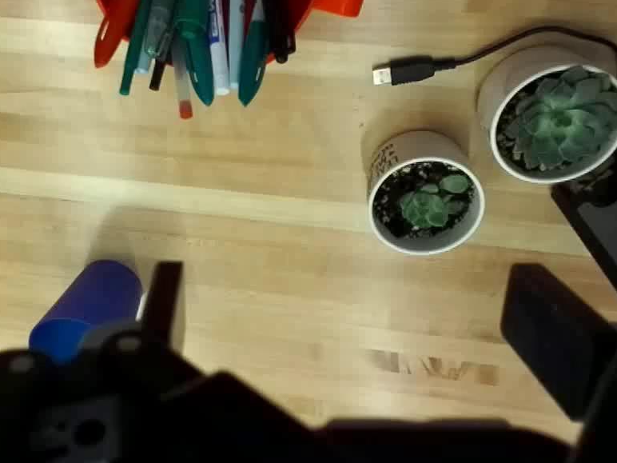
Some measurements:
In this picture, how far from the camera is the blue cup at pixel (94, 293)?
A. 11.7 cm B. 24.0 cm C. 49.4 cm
C
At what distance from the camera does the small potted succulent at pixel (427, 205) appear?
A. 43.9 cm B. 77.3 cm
A
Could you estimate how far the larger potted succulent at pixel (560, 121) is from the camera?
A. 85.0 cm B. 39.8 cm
B
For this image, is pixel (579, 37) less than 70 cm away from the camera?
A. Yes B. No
A
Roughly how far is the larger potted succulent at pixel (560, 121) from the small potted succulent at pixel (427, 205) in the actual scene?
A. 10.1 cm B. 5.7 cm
A
